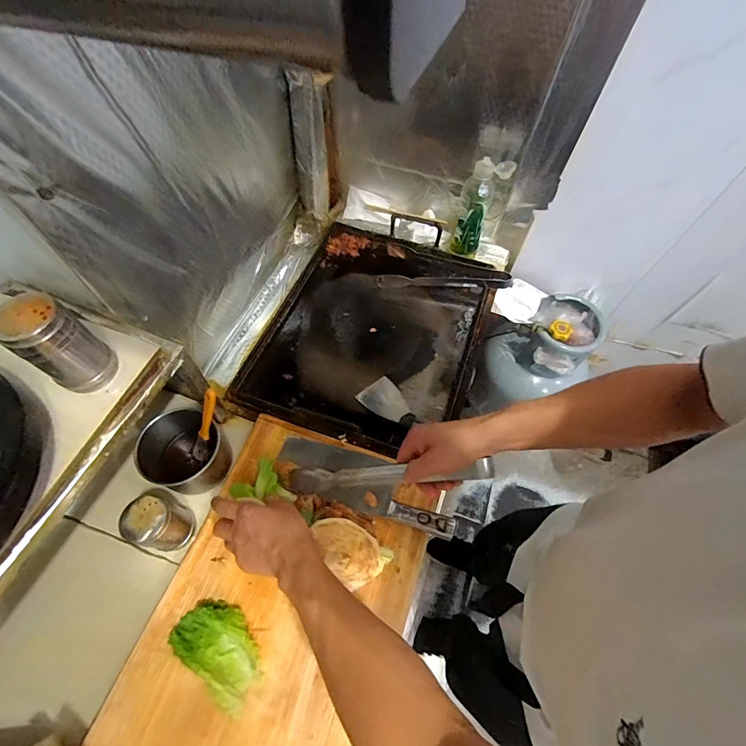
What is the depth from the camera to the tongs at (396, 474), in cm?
50.5
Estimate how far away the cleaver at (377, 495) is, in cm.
61.7
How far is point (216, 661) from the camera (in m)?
0.477
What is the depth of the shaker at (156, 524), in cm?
54.8
